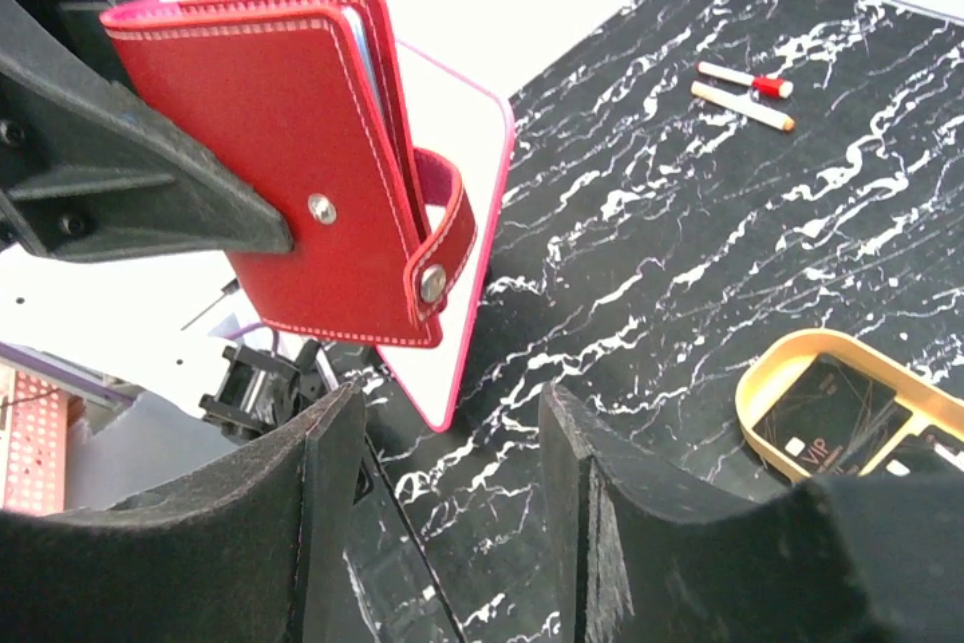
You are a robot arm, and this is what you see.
For the fingertips to be even with the wallet near x=251, y=70, the arm must advance 5.1 cm.
The forward distance from the fingertips along the gripper's pointing direction to the tan tray near x=937, y=409 is 12.3 cm.
Compared with the fingertips, the tan tray near x=937, y=409 sits off to the side by 32.3 cm right.
The off-center distance of the wallet near x=251, y=70 from the gripper centerline is 4.5 cm left.
Measured left/right from the fingertips, the dark card near x=834, y=415 sits 26.5 cm right.
Along where the gripper points, the separation between its tips and the dark card near x=834, y=415 is 13.1 cm.
